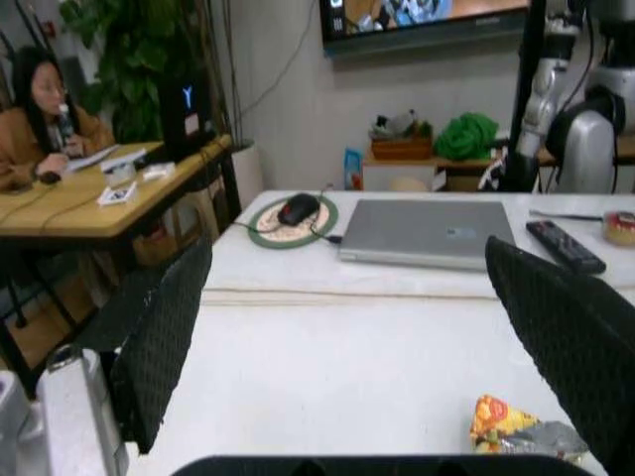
At which pixel can you see a small orange-and-silver snack wrapper, and how far away, in m?
Answer: (516, 427), 0.32 m
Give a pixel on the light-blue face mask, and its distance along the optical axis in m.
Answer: I don't see the light-blue face mask anywhere in the frame.
What's the as-the-crow-flies distance from the spot at (500, 353) to the spot at (132, 88)?
Answer: 2.46 m
distance camera the spot at (503, 95)
Answer: 2.13 m
